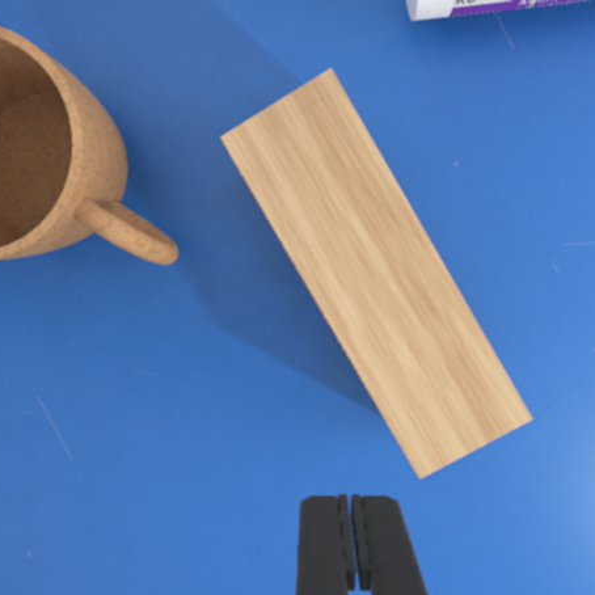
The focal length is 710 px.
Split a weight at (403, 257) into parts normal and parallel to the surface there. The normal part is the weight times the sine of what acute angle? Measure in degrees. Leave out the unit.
90
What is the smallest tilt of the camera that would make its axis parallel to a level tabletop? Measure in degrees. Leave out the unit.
85
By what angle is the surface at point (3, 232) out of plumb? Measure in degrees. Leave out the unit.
8
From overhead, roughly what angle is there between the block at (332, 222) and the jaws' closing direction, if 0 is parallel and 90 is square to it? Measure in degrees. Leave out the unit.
60
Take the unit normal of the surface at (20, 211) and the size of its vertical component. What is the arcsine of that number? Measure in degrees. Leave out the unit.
90
